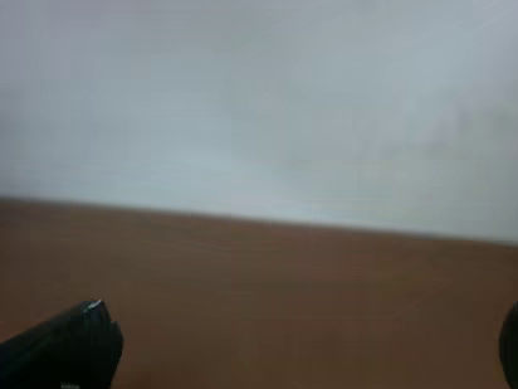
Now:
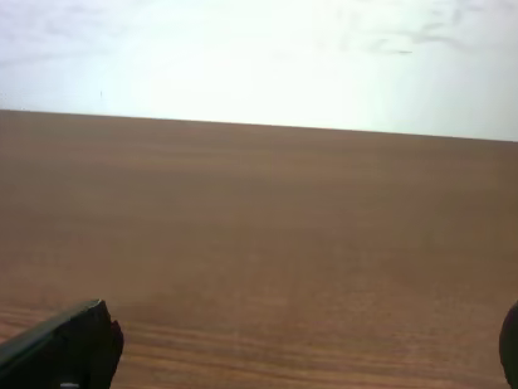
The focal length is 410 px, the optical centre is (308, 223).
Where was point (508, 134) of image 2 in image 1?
[511, 235]
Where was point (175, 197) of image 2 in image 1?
[201, 289]
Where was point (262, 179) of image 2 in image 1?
[281, 274]
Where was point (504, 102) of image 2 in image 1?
[506, 207]
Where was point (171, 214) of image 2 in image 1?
[198, 307]
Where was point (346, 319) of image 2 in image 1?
out of view
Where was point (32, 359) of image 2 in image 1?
on the gripper
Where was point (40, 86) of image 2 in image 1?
[87, 178]
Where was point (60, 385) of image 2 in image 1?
on the gripper
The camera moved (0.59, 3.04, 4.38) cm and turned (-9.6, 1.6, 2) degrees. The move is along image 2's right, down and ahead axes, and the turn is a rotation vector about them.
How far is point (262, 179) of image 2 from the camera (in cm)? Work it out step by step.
Match in image 1: (281, 274)
Lens distortion: small
Corrected for the turn = (281, 274) rotated by (9.6, -1.6, -2) degrees = (270, 206)
Shift in y = 206 − 179 = 27 px
Pixels from centre = 206 − 223 = -17 px
Depth = (focal length × move down − pixels from centre × move ahead) / shift = (410 × 3.04 − (-17) × 4.38) / 27 = (1246.4 − (-74.46)) / 27 = 1320.86 / 27 = 48.9 cm
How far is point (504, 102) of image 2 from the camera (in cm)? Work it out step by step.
Match in image 1: (506, 207)
Lens distortion: small
Corrected for the turn = (506, 207) rotated by (9.6, -1.6, -2) degrees = (494, 131)
Shift in y = 131 − 102 = 29 px
Pixels from centre = 131 − 223 = -92 px
Depth = (focal length × move down − pixels from centre × move ahead) / shift = (410 × 3.04 − (-92) × 4.38) / 29 = (1246.4 − (-402.96)) / 29 = 1649.36 / 29 = 56.9 cm
